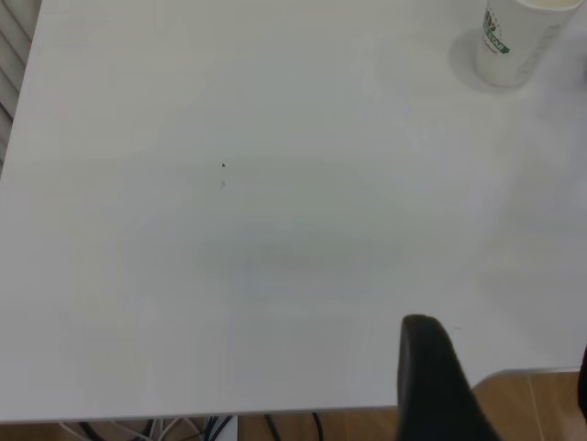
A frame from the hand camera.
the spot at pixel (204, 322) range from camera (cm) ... 49.6
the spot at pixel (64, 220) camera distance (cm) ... 54.2
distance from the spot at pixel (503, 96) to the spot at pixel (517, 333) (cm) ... 25.3
